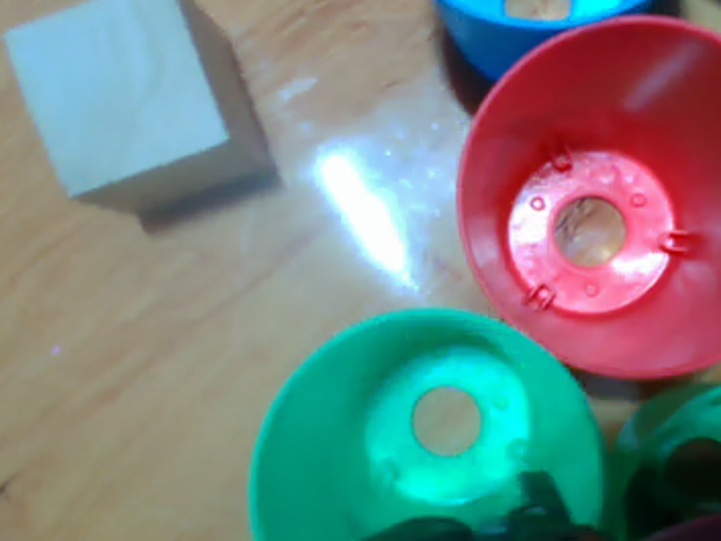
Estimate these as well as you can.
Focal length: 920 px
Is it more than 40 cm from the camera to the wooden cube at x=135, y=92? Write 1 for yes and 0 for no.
0
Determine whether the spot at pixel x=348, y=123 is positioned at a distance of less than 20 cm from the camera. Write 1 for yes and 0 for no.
0
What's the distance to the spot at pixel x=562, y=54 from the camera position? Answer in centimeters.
Around 21.9 cm
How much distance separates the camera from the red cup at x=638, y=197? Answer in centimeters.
Around 29.4 cm
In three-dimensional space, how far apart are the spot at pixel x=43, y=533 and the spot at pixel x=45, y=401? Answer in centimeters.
Around 4.5 cm
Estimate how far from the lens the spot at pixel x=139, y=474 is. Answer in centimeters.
Around 31.7 cm
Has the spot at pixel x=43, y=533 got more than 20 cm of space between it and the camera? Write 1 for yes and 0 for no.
1
